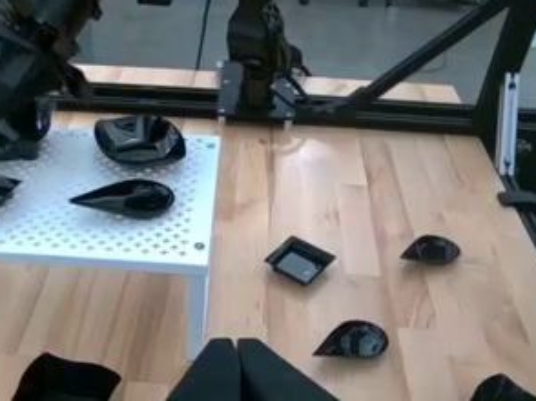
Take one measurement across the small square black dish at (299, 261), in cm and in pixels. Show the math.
Actual size ≈ 5.5 cm
Edges: (278, 250), (320, 271)
Apparent size = √((320 − 278)² + (271 − 250)²) = 47 px
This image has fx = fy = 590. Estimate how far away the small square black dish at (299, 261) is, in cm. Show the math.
Distance from the camera = focal length × actual size ÷ apparent size = 590 × 5.5 ÷ 47 = 69.0 cm
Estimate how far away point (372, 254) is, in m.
0.72
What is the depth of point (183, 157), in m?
0.60
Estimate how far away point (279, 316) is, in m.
0.64
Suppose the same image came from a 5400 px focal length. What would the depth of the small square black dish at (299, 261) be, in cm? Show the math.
Distance from the camera = focal length × actual size ÷ apparent size = 5400 × 5.5 ÷ 47 = 631.9 cm
